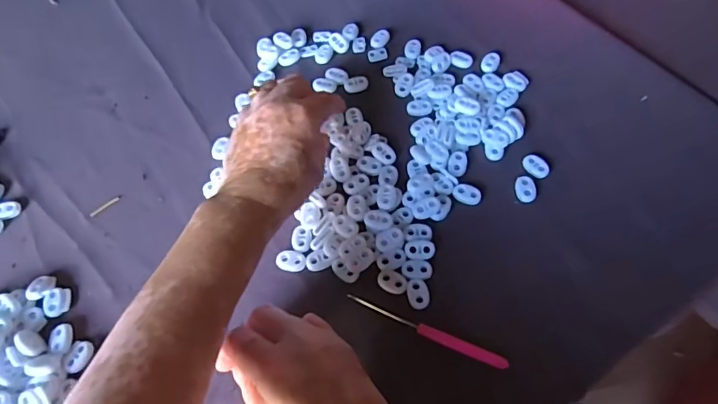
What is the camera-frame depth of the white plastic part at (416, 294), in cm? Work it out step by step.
Edge pixels: (418, 279), (418, 310)
True span across the view ≈ 2.2 cm
Span in pixels = 310 - 279 = 31 px
Focal length ≈ 490 px
Depth = focal length × true span / span in pixels = 490 × 2.2 / 31 = 34.8 cm
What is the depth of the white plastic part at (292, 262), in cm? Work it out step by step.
Edge pixels: (275, 261), (306, 261)
True span across the view ≈ 2.3 cm
Span in pixels = 306 - 275 = 31 px
Depth = focal length × true span / span in pixels = 490 × 2.3 / 31 = 36.4 cm
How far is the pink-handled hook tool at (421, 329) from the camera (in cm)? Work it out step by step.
Edge pixels: (349, 298), (509, 365)
True span across the view ≈ 12.0 cm
Span in pixels = √((509 - 349)² + (365 - 298)²) = 173 px
Depth = focal length × true span / span in pixels = 490 × 12.0 / 173 = 34.0 cm
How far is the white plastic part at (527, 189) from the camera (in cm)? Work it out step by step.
Edge pixels: (525, 175), (525, 203)
True span across the view ≈ 2.2 cm
Span in pixels = 203 - 175 = 28 px
Depth = focal length × true span / span in pixels = 490 × 2.2 / 28 = 38.5 cm
